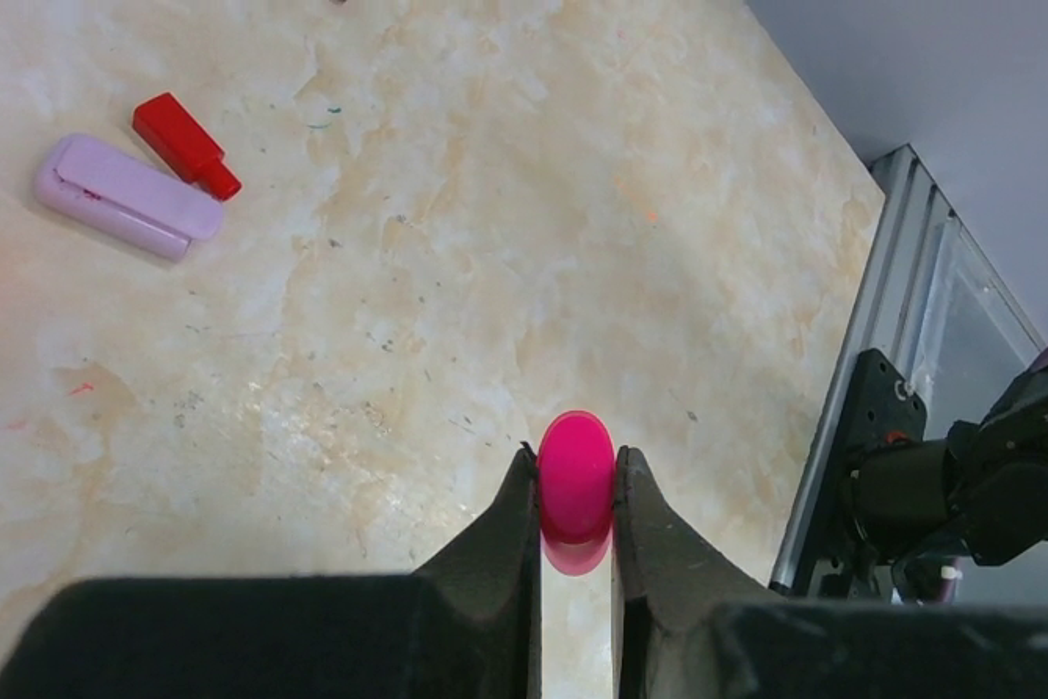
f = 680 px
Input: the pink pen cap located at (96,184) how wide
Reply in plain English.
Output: A grasp on the pink pen cap located at (96,184) requires a jaw opening of about 22mm.
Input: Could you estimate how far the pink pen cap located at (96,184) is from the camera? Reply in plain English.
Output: The photo places the pink pen cap located at (96,184) at a depth of 187mm.
